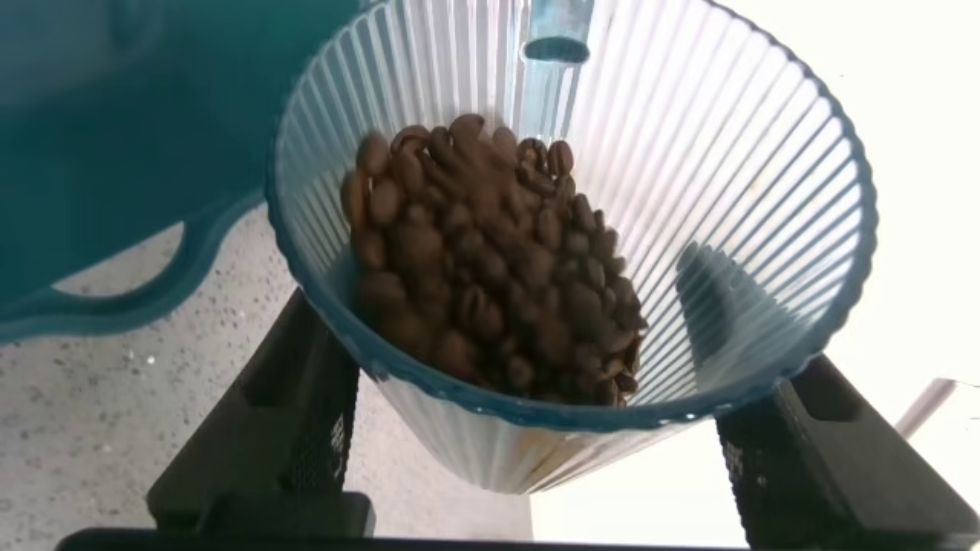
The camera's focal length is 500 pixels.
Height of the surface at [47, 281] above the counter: 8 cm
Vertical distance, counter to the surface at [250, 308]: 0 cm
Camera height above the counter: 21 cm
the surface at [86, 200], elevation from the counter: 5 cm
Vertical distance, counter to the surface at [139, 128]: 3 cm
